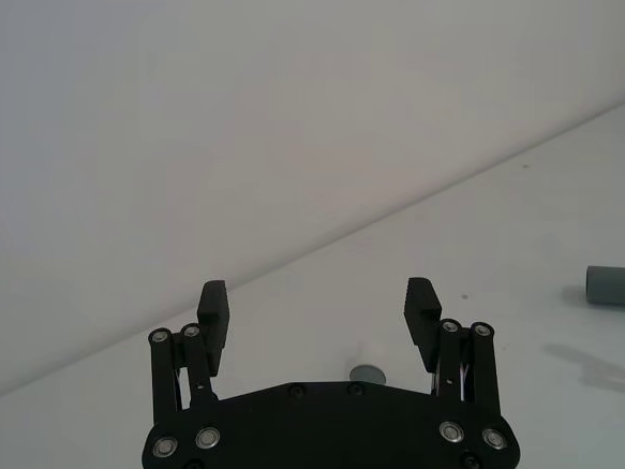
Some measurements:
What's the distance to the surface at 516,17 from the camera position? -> Roughly 0.532 m
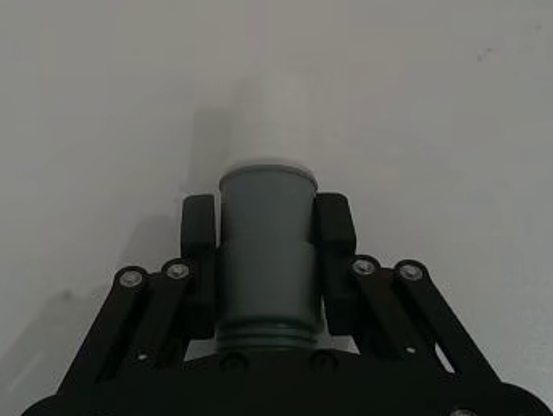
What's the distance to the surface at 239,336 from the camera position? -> Roughly 0.148 m
